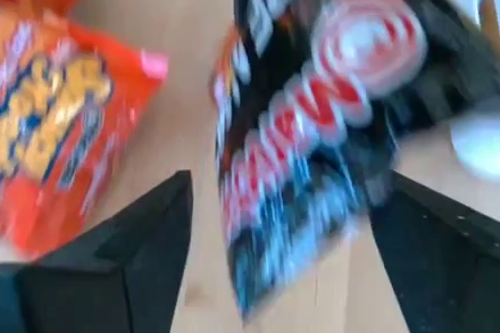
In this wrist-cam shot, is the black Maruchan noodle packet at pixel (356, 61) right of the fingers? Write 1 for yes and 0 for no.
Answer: 1
